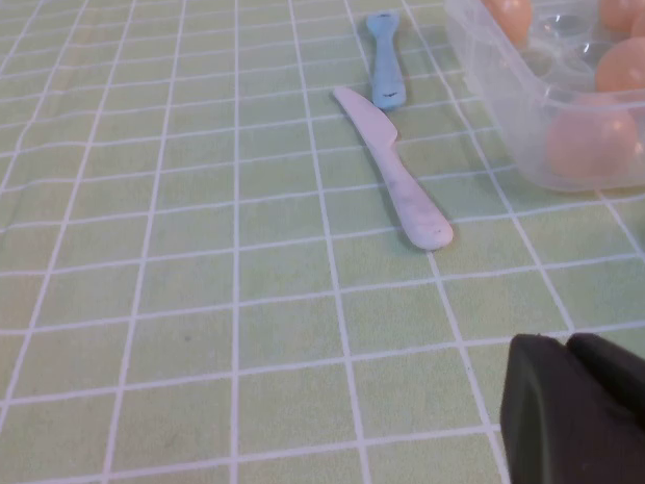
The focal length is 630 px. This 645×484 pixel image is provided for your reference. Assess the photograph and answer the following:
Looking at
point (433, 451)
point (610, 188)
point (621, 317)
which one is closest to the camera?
point (433, 451)

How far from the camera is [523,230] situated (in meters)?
0.325

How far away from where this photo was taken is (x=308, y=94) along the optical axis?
0.453 meters

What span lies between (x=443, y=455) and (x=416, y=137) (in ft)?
0.715

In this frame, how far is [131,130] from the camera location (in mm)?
436

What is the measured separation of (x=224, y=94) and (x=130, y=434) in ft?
0.918

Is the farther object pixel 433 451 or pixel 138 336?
pixel 138 336

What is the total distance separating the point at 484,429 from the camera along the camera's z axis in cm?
24.3

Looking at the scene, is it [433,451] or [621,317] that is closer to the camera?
[433,451]

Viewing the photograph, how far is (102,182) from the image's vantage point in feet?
1.283

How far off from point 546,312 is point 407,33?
1.001ft

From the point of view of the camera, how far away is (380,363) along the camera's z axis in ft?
0.886

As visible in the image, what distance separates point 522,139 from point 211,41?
0.984 ft

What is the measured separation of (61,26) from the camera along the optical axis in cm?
58.8

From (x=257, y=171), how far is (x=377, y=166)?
0.073m

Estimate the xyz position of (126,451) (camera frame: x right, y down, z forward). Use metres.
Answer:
(-0.077, 0.082, 0.249)

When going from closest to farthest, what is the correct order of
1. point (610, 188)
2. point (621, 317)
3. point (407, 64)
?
point (621, 317), point (610, 188), point (407, 64)

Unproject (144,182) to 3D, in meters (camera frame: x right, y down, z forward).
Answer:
(-0.109, -0.036, 0.388)

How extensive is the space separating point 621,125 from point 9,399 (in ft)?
0.986

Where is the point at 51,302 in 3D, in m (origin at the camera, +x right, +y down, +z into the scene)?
(-0.134, 0.030, 0.316)

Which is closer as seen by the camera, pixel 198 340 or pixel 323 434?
pixel 323 434

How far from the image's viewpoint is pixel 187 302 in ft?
1.009

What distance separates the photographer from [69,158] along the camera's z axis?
16.32 inches
